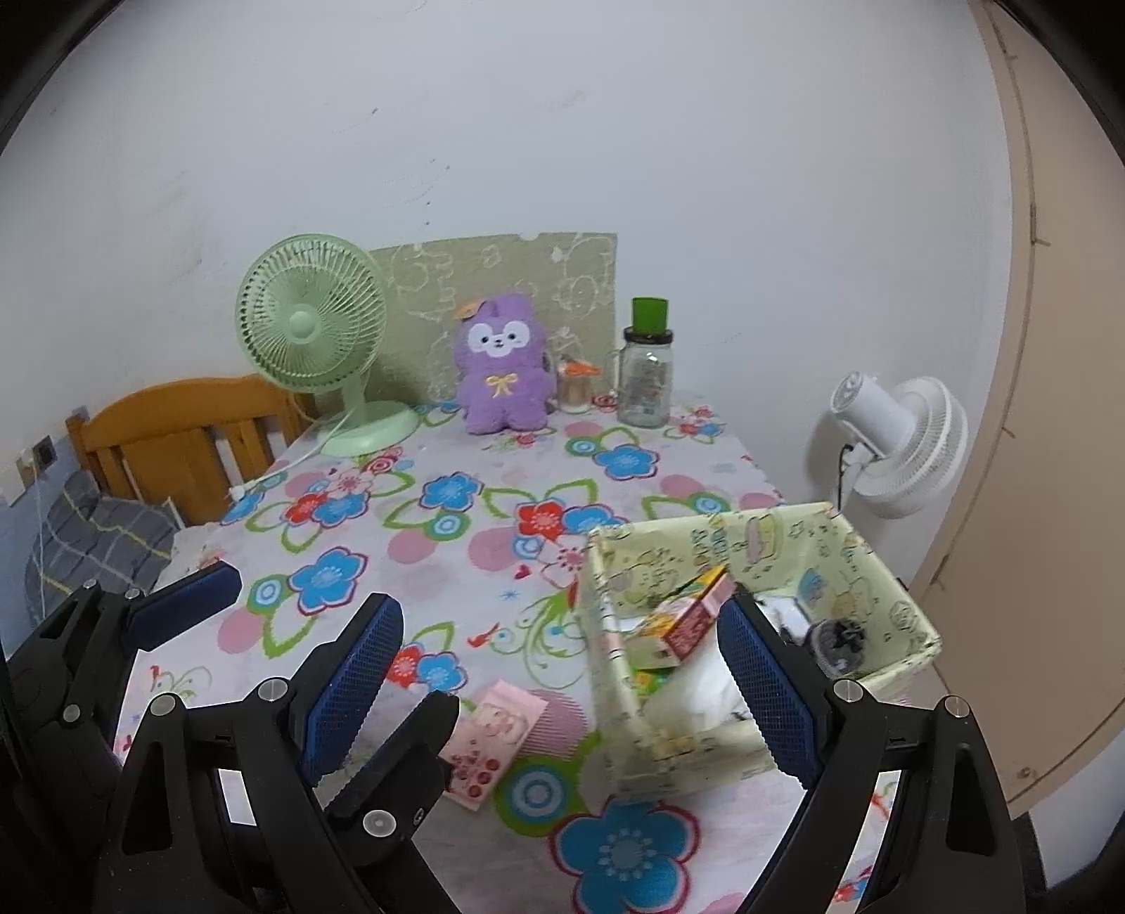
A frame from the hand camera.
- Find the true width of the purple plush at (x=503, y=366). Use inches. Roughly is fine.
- 5 in
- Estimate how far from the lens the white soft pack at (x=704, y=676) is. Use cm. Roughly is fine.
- 19 cm
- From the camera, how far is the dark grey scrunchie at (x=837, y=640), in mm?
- 223 mm
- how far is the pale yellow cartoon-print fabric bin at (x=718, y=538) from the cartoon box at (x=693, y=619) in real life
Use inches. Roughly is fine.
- 3 in
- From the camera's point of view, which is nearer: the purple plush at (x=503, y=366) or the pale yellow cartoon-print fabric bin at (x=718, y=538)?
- the pale yellow cartoon-print fabric bin
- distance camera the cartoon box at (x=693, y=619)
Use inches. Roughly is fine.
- 9 in
